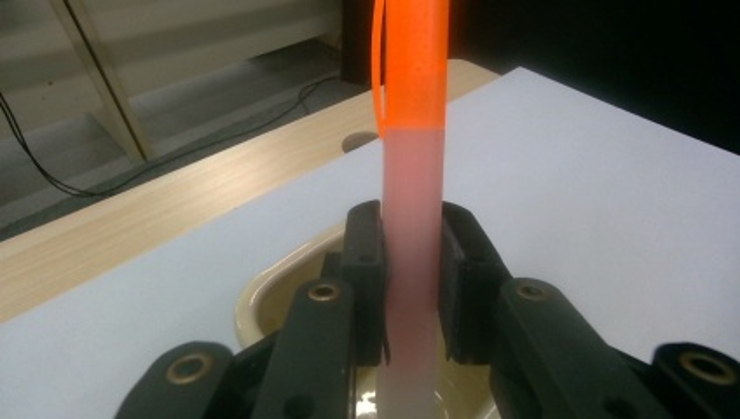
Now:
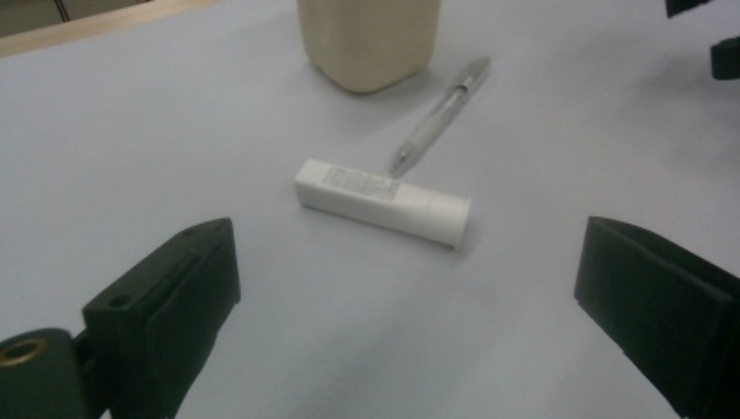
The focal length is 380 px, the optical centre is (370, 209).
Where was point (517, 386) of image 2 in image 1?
out of view
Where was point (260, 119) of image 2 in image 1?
out of view
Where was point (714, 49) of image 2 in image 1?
out of view
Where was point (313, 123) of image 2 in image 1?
out of view
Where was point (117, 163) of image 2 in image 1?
out of view
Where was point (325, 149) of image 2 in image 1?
out of view
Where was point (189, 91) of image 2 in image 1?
out of view
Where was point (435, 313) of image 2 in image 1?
out of view
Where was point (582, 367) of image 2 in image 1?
out of view
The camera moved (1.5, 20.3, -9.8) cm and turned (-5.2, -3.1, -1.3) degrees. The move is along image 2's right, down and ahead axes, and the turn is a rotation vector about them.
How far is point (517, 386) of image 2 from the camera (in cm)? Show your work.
In image 1: out of view, so can't triangulate
Depth by eye: about 15.1 cm
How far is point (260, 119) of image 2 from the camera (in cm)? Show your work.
In image 1: out of view, so can't triangulate
Depth by eye: about 25.8 cm
